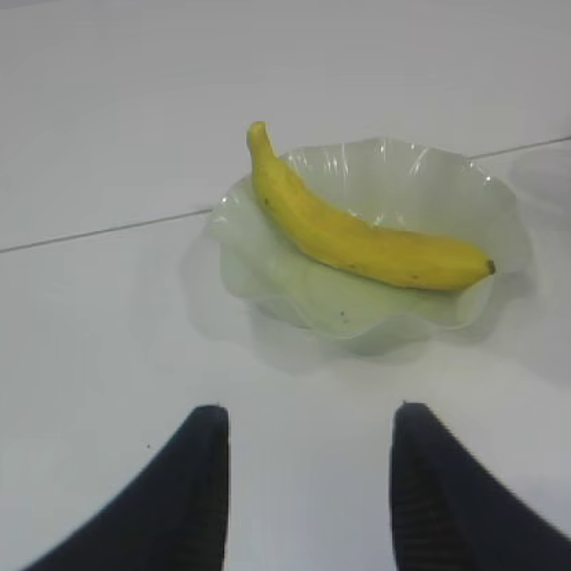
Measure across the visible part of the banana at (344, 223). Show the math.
True size ~ 17.3 cm
Opposite edges: (252, 170), (455, 288)
Size in the image = sqrt((455 - 252)**2 + (288 - 170)**2) = 235 px
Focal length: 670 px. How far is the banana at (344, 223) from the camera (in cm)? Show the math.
Distance = focal length * true size / size in the image = 670 * 17.3 / 235 = 49.3 cm
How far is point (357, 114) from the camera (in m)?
0.694
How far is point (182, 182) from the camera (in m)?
0.624
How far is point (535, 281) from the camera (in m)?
0.489
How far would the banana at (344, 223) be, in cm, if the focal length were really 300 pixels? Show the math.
Distance = focal length * true size / size in the image = 300 * 17.3 / 235 = 22.1 cm
